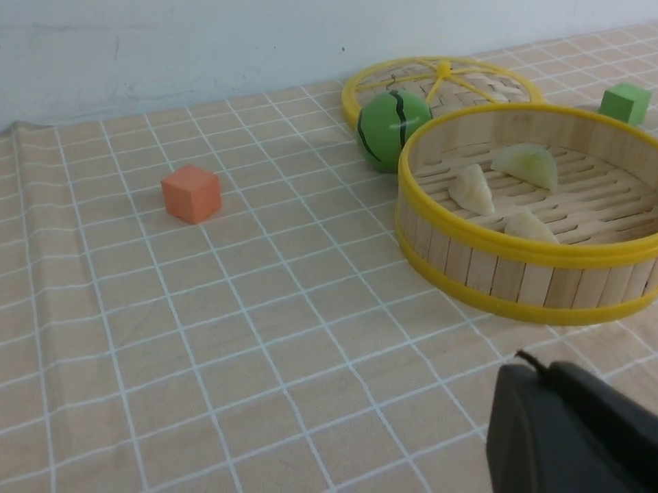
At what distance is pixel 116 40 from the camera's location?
0.655m

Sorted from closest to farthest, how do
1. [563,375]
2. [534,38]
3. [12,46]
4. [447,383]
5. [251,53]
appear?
1. [563,375]
2. [447,383]
3. [12,46]
4. [251,53]
5. [534,38]

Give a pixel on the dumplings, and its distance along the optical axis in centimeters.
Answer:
(472, 191), 50.9 centimeters

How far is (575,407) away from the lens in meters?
0.100

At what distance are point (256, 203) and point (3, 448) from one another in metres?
0.296

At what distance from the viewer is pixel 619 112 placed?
2.132 feet

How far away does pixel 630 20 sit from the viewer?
950mm

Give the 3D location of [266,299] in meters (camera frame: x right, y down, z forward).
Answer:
(-0.048, 0.041, 0.472)

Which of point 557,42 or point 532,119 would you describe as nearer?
point 532,119

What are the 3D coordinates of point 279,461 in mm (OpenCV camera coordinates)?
(-29, 126, 360)

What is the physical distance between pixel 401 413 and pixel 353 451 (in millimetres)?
43

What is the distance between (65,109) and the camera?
0.677m

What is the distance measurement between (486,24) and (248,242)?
51.4cm

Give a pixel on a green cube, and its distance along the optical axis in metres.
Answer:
[624,103], 0.640 metres

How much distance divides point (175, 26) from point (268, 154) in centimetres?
17.7

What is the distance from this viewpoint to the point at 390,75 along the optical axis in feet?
2.401

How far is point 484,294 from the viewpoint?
45.1 cm

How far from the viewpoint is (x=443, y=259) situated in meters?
0.456

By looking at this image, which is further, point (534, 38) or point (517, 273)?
point (534, 38)
